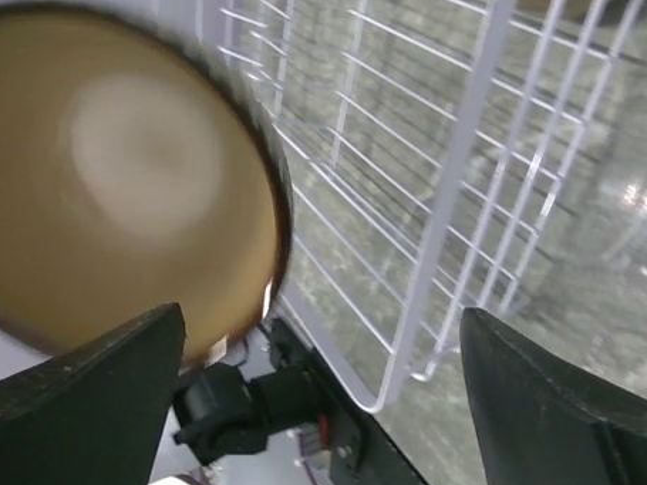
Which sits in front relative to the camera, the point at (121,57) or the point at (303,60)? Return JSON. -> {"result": "point at (121,57)"}
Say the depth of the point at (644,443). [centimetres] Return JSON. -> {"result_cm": 5.8}
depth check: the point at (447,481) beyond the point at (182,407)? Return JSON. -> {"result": false}
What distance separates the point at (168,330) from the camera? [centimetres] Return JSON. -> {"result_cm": 13.6}
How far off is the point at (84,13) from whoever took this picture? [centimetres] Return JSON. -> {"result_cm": 13.4}
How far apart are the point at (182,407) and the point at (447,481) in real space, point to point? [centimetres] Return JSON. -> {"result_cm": 25.0}
